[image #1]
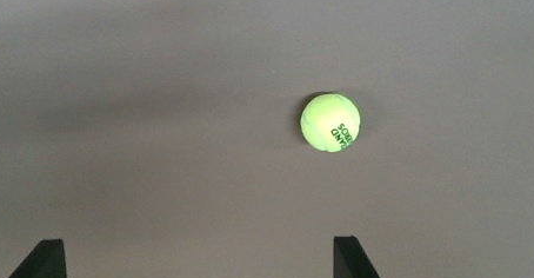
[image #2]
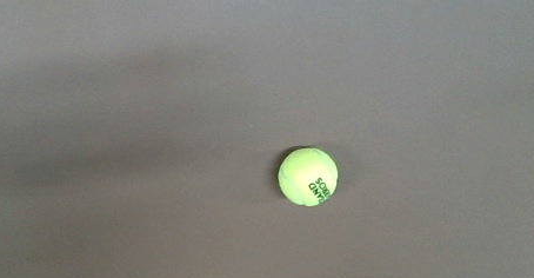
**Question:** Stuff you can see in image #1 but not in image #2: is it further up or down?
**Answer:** Down.

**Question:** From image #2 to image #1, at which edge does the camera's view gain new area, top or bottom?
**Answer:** Bottom.

